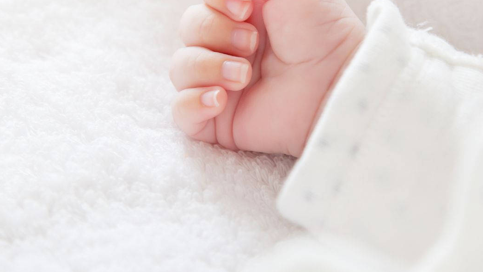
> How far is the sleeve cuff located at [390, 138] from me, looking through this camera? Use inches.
about 9.4 inches
